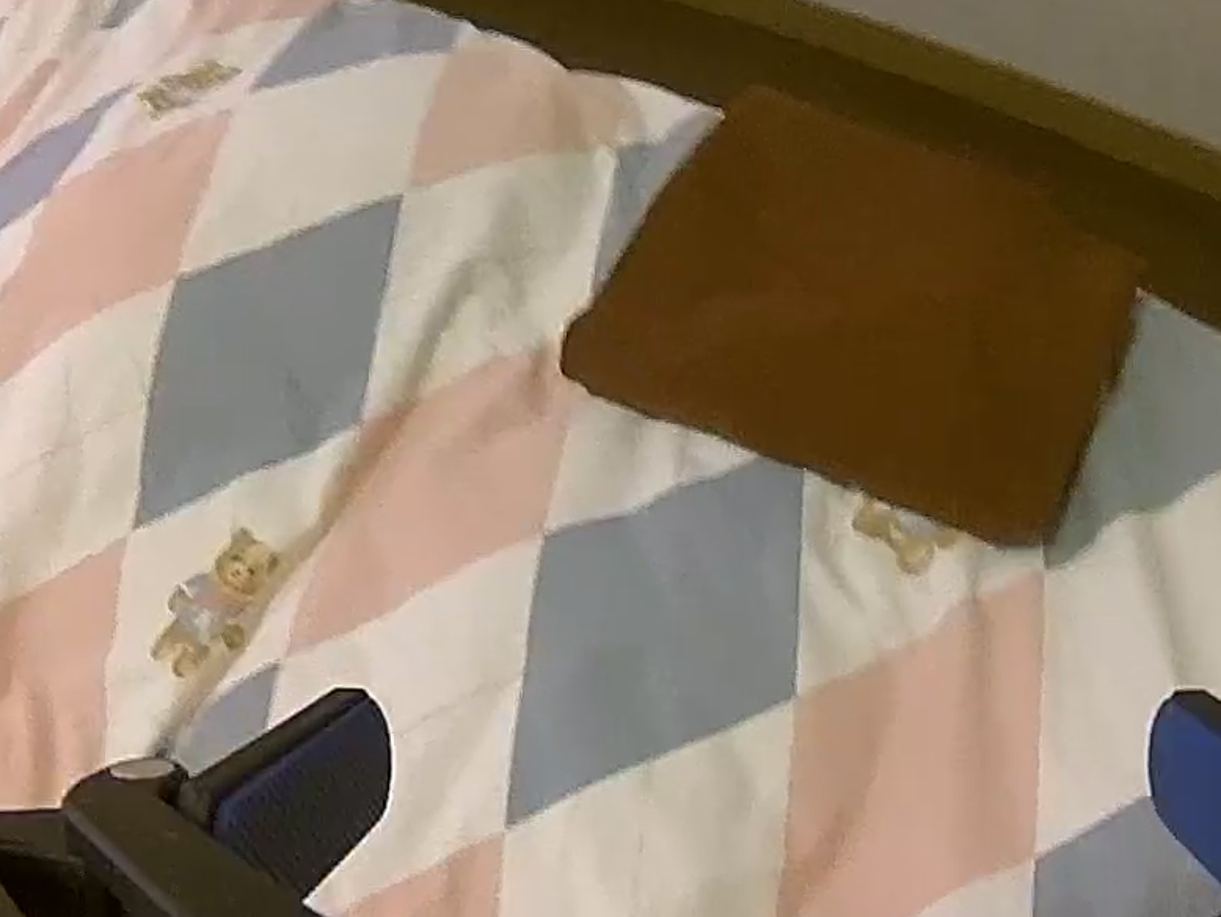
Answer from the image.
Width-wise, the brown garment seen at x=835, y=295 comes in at 26.3 cm.
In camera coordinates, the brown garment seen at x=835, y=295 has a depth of 60.8 cm.
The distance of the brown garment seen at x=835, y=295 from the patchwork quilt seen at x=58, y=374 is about 43.8 cm.
